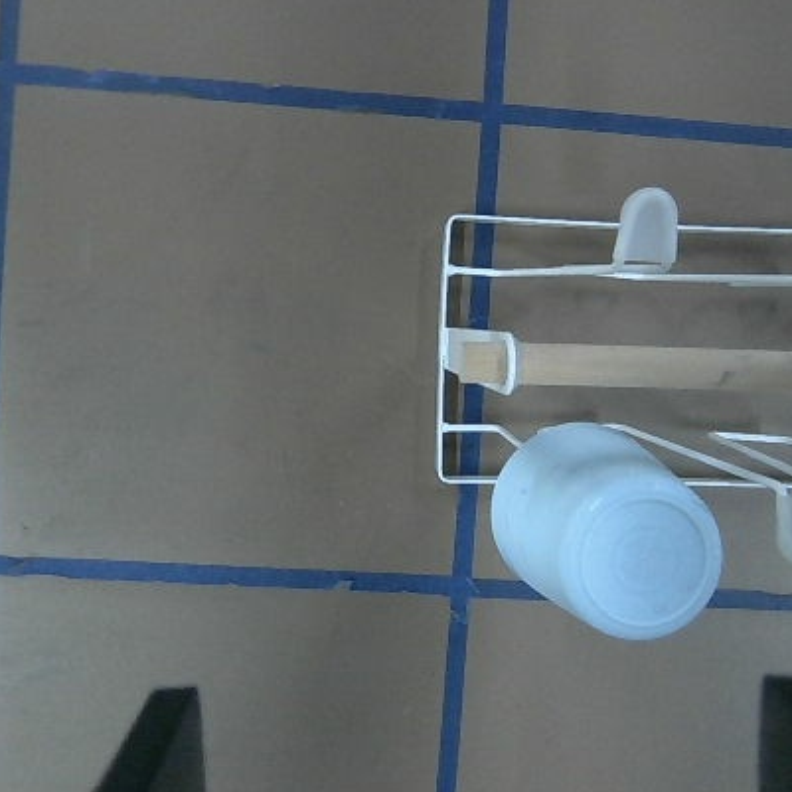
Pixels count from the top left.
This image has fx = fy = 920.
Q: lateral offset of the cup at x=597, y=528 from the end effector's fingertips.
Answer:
Approximately 5.1 cm right.
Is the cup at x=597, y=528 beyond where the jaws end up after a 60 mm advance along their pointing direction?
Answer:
Yes.
